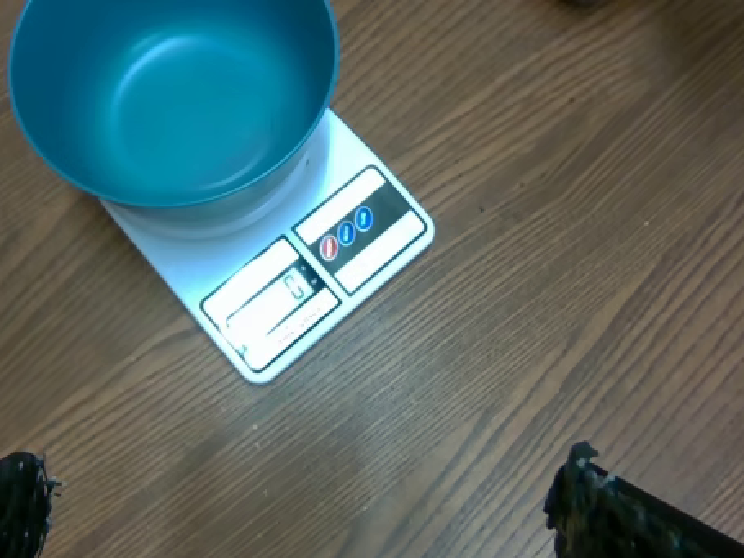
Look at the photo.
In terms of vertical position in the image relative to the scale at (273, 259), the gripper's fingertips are further down.
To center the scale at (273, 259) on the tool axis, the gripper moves 2.0 centimeters left and 5.2 centimeters down.
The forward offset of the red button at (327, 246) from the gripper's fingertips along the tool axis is 24.1 centimeters.
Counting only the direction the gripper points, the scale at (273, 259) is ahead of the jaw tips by 23.4 centimeters.
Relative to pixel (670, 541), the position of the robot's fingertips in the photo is higher.
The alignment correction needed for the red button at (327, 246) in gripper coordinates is 1.4 centimeters right and 4.6 centimeters down.
